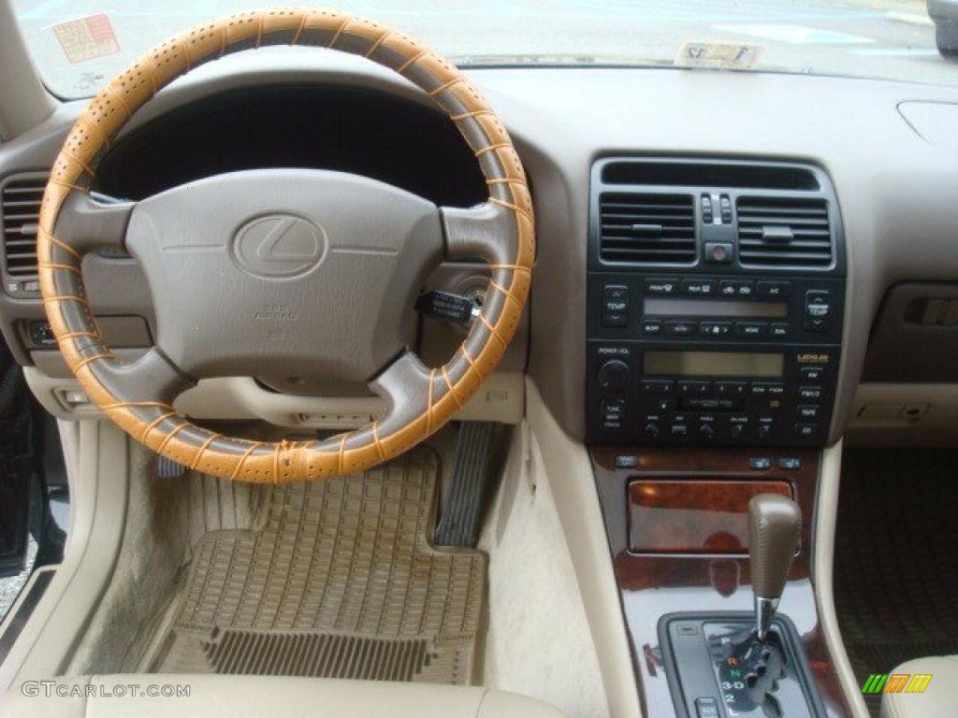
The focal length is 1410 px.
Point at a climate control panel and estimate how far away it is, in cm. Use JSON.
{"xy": [712, 304], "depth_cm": 127.9}
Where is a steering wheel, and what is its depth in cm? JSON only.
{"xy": [283, 265], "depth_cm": 114.5}
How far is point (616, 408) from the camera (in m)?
1.311
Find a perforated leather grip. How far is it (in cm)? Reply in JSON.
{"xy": [405, 376], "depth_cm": 115.3}
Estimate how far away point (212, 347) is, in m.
1.155
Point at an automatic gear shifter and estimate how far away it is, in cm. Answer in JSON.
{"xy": [771, 552], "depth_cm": 112.2}
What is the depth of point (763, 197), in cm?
128.4
